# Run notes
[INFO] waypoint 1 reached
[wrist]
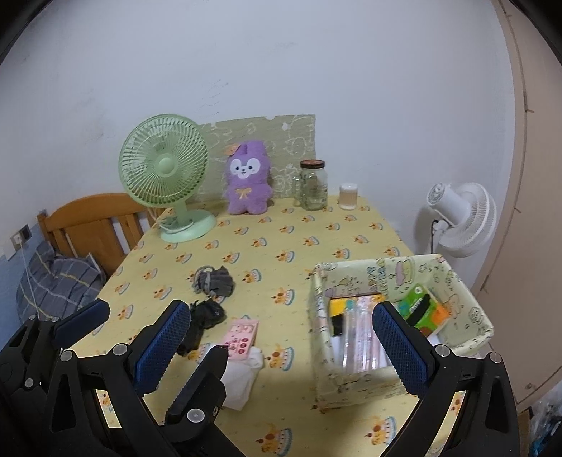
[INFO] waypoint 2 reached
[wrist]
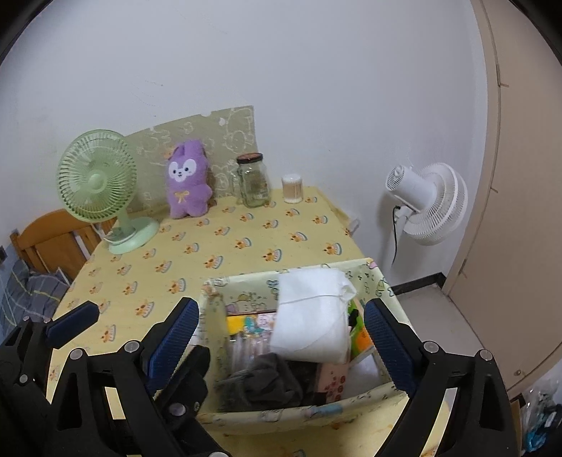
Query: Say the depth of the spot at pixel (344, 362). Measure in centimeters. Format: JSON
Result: {"answer_cm": 18.6}
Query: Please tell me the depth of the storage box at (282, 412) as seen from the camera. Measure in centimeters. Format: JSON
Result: {"answer_cm": 11.2}
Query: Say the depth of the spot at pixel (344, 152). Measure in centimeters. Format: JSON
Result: {"answer_cm": 68.1}
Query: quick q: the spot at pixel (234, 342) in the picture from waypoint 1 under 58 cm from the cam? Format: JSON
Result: {"answer": true}
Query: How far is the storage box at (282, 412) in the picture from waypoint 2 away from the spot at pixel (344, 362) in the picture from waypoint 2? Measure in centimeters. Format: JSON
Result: {"answer_cm": 9.8}
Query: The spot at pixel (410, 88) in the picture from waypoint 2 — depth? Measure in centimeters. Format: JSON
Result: {"answer_cm": 56.9}
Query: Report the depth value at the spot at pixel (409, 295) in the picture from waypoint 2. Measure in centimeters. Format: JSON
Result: {"answer_cm": 114.9}
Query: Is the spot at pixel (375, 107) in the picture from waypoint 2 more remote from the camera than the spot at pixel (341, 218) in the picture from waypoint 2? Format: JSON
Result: {"answer": false}
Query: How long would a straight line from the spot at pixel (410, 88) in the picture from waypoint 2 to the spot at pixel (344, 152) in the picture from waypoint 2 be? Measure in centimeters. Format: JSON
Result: {"answer_cm": 37.1}
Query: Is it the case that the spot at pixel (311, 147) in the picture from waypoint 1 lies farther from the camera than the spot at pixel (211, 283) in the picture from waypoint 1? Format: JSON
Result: {"answer": true}
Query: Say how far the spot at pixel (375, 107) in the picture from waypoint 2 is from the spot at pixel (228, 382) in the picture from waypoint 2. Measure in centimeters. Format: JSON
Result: {"answer_cm": 78.9}
